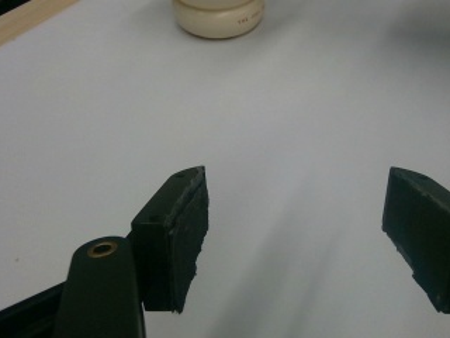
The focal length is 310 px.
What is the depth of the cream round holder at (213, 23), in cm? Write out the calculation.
Real size ~ 8.6 cm
Opposite edges: (177, 19), (259, 19)
Size in pixels = 259 - 177 = 82 px
Depth = focal length * real size / size in pixels = 310 * 8.6 / 82 = 32.5 cm
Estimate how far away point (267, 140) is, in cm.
25.0
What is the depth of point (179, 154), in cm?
24.0
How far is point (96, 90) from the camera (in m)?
0.279
